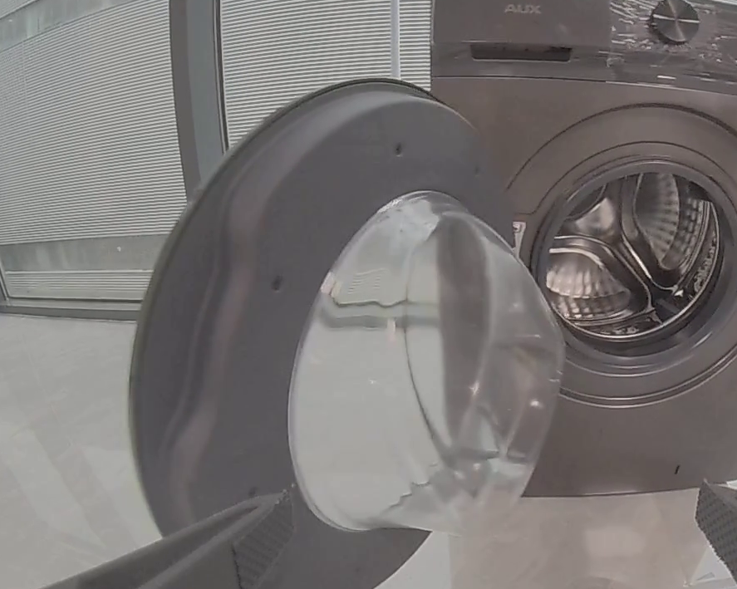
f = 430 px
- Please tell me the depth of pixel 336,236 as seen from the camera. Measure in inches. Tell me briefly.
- I'd estimate 10.3 inches.
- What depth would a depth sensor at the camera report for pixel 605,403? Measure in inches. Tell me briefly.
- Roughly 23.5 inches from the viewpoint.
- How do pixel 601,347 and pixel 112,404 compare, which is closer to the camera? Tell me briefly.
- Pixel 601,347 is closest.
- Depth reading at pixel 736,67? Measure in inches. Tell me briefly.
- I'd estimate 14.0 inches.
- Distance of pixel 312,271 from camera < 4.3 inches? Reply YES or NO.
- NO
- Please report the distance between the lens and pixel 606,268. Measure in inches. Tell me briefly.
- That's 31.3 inches.
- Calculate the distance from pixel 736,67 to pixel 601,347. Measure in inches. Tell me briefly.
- approx 17.8 inches
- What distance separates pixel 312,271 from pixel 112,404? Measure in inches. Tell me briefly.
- 47.9 inches
